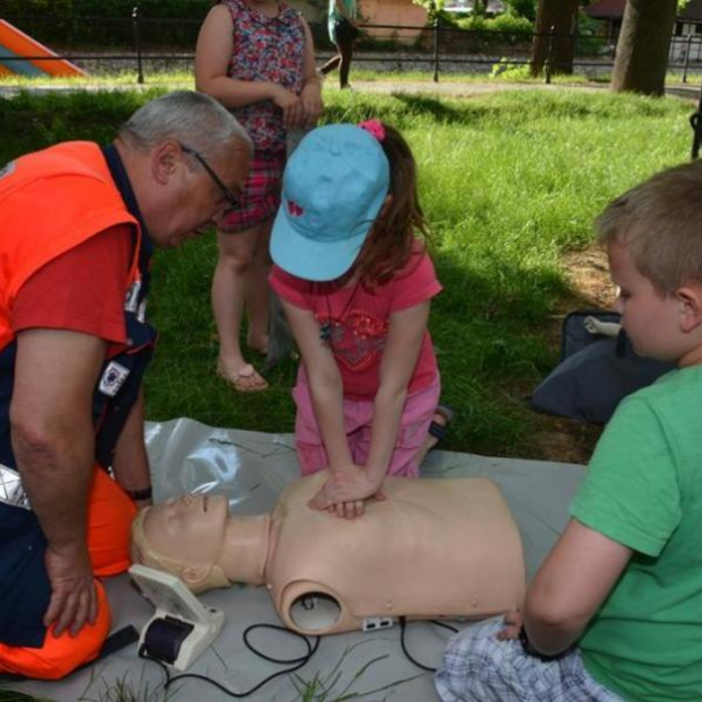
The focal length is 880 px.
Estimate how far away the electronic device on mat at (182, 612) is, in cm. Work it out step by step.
Endpoints: (176, 576), (176, 671)
Real span ~ 21.6 cm
Apparent span = 671 - 576 = 95 px
Depth = focal length * real span / apparent span = 880 * 21.6 / 95 = 200.1 cm
